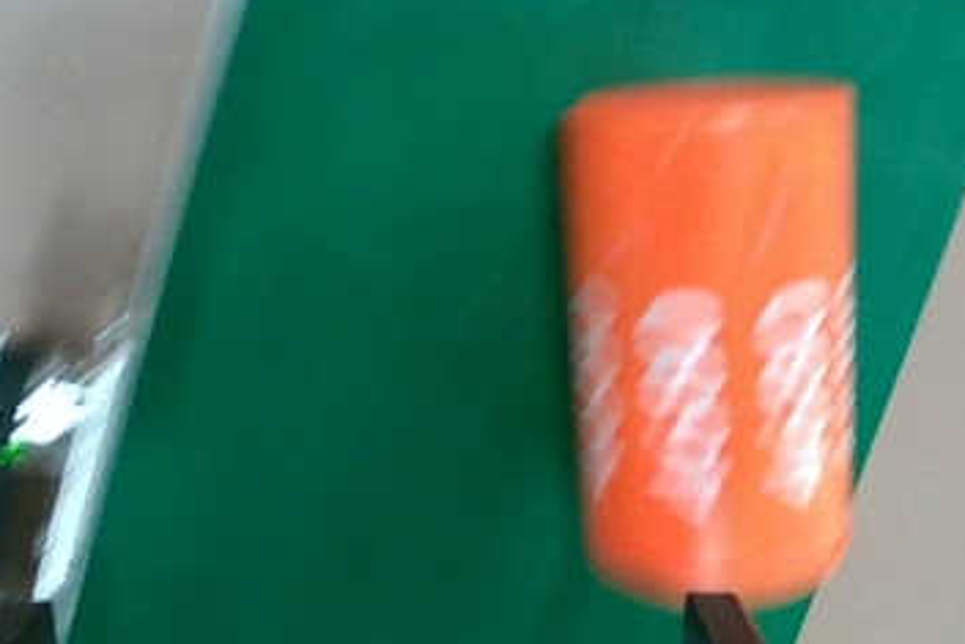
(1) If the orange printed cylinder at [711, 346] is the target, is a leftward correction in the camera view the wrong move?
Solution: yes
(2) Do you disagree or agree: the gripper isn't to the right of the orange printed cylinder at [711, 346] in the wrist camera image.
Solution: agree
